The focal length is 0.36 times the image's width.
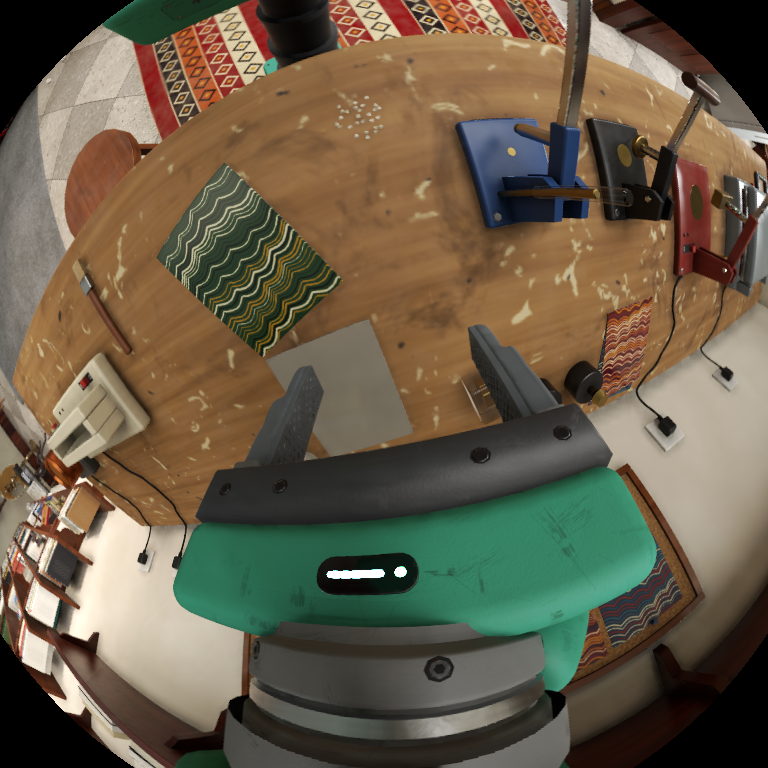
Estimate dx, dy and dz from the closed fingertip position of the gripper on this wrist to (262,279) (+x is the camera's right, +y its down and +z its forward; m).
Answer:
(-0.148, -0.110, 0.136)

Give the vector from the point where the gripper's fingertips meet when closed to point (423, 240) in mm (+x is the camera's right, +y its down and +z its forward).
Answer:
(41, -152, 133)

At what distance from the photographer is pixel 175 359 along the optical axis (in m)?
0.330

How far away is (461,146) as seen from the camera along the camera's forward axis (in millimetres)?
221

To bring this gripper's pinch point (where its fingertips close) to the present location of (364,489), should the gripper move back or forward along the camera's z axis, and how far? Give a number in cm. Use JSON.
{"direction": "back", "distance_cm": 9.3}

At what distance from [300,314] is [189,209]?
20.1 cm

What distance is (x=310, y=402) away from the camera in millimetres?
140

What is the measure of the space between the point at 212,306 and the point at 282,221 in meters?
0.140

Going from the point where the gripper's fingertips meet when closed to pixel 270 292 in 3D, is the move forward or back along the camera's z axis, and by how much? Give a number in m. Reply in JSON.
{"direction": "forward", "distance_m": 0.147}

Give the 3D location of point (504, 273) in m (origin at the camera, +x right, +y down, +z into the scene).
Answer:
(0.156, -0.143, 0.314)

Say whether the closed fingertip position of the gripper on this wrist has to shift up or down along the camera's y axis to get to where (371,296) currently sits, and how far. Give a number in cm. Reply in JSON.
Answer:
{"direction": "up", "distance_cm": 9.2}

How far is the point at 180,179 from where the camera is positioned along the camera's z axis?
19.8 cm

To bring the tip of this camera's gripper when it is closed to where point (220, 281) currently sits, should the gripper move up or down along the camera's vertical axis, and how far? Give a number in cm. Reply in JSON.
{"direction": "up", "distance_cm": 11.2}

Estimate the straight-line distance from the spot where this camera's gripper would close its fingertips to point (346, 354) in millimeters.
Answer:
212

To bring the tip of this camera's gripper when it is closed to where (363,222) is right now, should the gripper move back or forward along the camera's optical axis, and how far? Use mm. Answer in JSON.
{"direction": "forward", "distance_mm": 116}

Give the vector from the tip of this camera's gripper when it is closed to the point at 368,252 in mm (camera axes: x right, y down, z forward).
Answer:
(-22, -136, 136)

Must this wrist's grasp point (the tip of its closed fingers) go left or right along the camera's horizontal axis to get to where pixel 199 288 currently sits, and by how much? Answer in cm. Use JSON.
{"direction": "left", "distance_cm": 23.7}

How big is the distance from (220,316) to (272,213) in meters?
0.146

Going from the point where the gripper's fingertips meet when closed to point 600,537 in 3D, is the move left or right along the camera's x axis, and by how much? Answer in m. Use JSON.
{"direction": "right", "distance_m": 0.033}

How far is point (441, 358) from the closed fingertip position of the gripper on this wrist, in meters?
0.239
